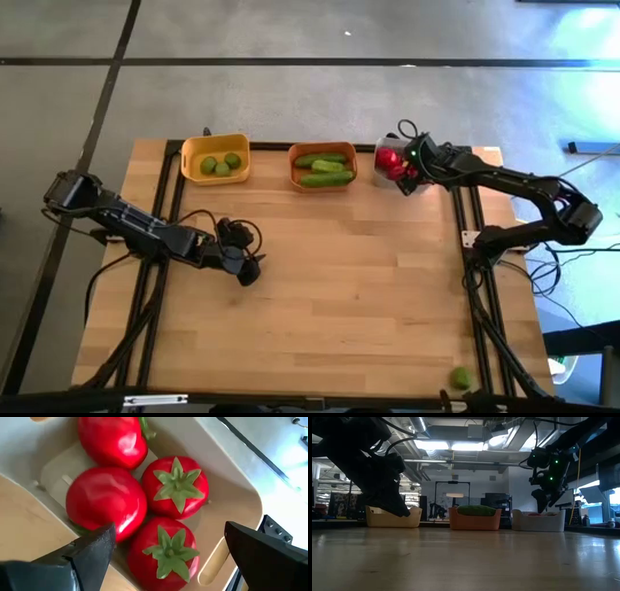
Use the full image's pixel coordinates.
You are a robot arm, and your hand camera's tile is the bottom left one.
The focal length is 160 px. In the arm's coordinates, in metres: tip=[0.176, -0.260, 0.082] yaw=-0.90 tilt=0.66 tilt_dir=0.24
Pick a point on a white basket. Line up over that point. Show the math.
White basket: at (231, 489)
Where the gripper would land: (156, 532)
Error right in the picture ≈ 0.092 m
Error up in the picture ≈ 0.050 m
Picture right, in the arm's axes = (cos(yaw), sin(yaw)) = (cos(-0.90), sin(-0.90)) = (0.622, -0.783)
Picture up, in the arm's axes = (-sin(yaw), cos(yaw)) = (0.783, 0.622)
Move = error right * picture right + error up * picture up = 0.092 * (0.622, -0.783) + 0.050 * (0.783, 0.622) = (0.096, -0.041) m
Goal = tip + move = (0.176, -0.260) + (0.096, -0.041) = (0.272, -0.301) m
Length of the move = sqrt(0.096^2 + (-0.041)^2) = 0.104 m
Already lined up (within 0.02 m)? 0.104 >= 0.02, so no
